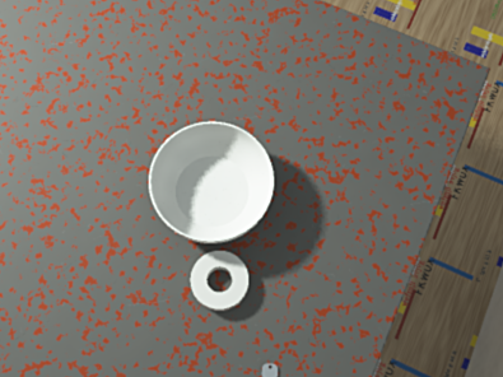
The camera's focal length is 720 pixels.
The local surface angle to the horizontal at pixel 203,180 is 0 deg.
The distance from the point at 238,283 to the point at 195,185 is 141 millimeters.
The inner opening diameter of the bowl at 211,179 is 151 millimeters.
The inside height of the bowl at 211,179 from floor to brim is 50 millimeters.
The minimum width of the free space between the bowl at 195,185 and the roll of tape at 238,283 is 13 millimeters.
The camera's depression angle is 73 deg.
